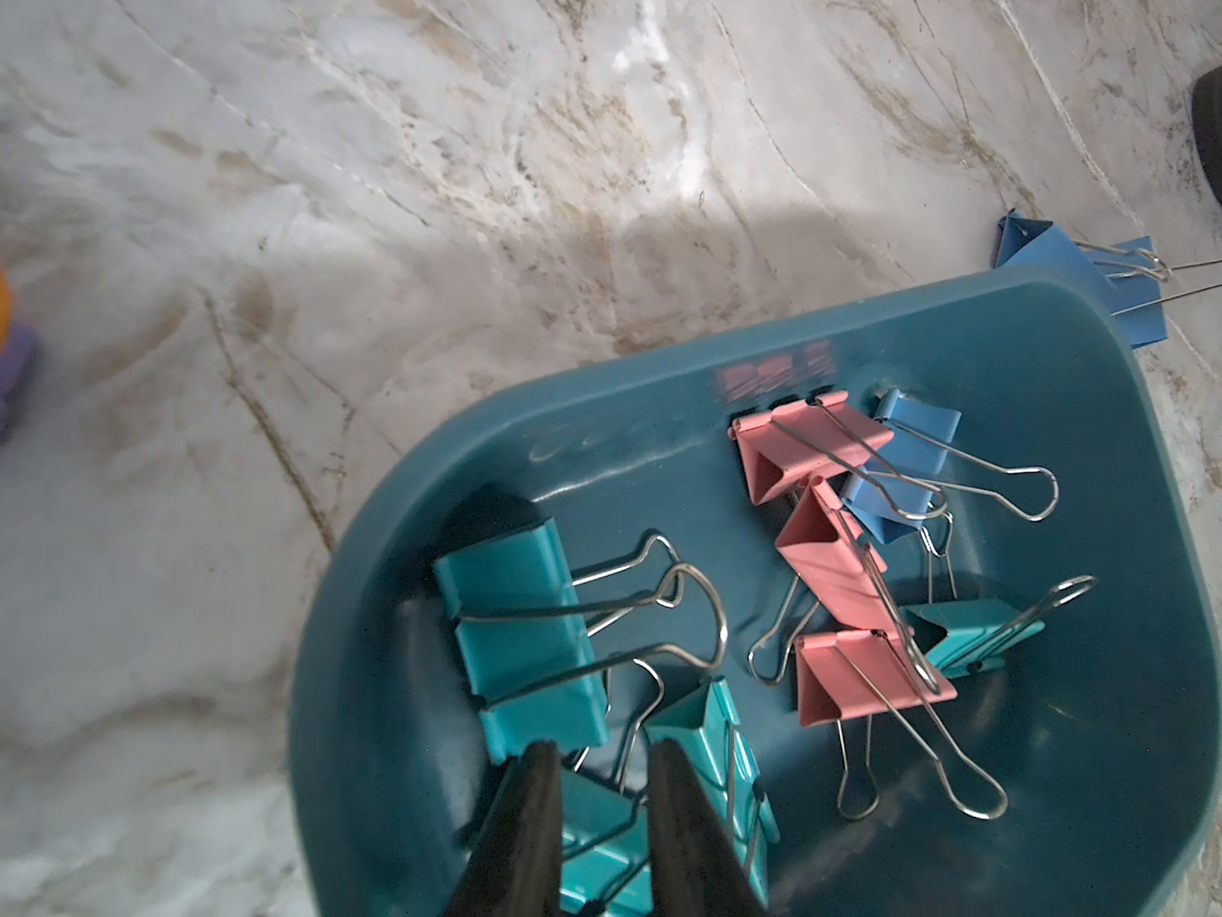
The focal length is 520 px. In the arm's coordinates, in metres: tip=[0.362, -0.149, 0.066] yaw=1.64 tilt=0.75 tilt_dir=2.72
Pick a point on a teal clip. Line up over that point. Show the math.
Teal clip: pixel (595, 839)
Spot straight below the gripper: (556, 718)
Error right in the image ~ 0.013 m
Error up in the image ~ -0.030 m
Image right, in the arm's axes = (cos(yaw), sin(yaw)) = (cos(1.64), sin(1.64)) = (-0.069, 0.998)
Image up, in the arm's axes = (-sin(yaw), cos(yaw)) = (-0.998, -0.069)
Move = error right * image right + error up * image up = 0.013 * (-0.069, 0.998) + (-0.030) * (-0.998, -0.069) = (0.029, 0.015) m
Goal = tip + move = (0.362, -0.149) + (0.029, 0.015) = (0.391, -0.134) m
Distance to move = sqrt(0.029**2 + 0.015**2) = 0.033 m
Lined up already (within 0.02 m)? 0.033 >= 0.02, so no
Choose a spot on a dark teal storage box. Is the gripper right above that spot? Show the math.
Dark teal storage box: pixel (1078, 751)
Spot straight below the gripper: (556, 718)
Error right in the image ~ 0.193 m
Error up in the image ~ -0.029 m
Image right, in the arm's axes = (cos(yaw), sin(yaw)) = (cos(1.64), sin(1.64)) = (-0.069, 0.998)
Image up, in the arm's axes = (-sin(yaw), cos(yaw)) = (-0.998, -0.069)
Move = error right * image right + error up * image up = 0.193 * (-0.069, 0.998) + (-0.029) * (-0.998, -0.069) = (0.016, 0.195) m
Goal = tip + move = (0.362, -0.149) + (0.016, 0.195) = (0.378, 0.046) m
Distance to move = sqrt(0.016**2 + 0.195**2) = 0.196 m
Lined up (within 0.02 m)? 0.196 >= 0.02, so no
